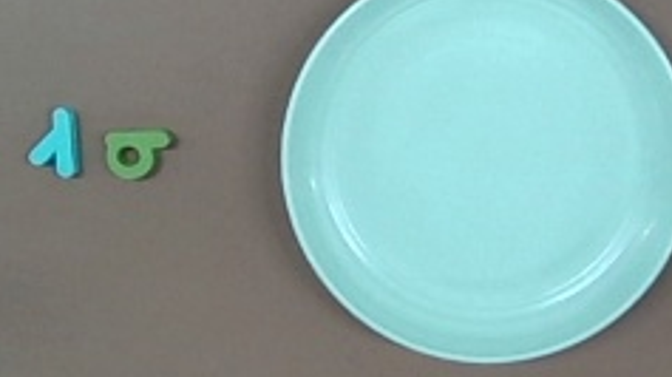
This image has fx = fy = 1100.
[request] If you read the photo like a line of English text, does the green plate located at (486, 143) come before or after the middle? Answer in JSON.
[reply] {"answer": "after"}
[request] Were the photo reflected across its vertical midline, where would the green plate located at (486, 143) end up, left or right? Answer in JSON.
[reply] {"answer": "left"}
